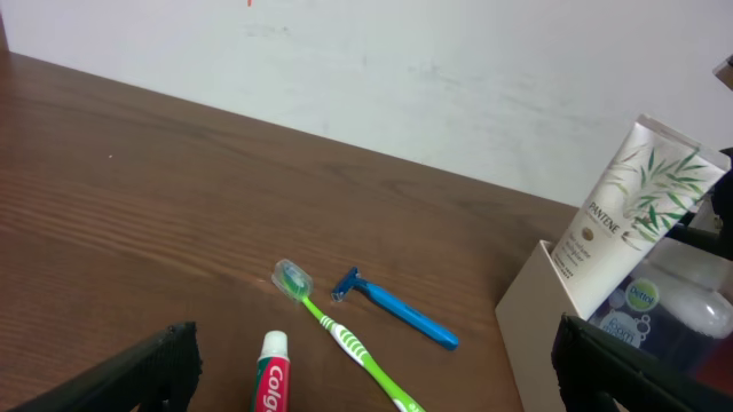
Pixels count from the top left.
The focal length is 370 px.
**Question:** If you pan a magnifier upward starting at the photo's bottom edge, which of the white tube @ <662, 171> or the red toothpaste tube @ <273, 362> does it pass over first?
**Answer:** the red toothpaste tube

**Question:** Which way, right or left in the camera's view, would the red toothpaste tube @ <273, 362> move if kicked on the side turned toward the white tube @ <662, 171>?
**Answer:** left

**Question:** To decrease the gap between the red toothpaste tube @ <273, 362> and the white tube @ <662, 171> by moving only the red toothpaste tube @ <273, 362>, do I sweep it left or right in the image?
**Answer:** right

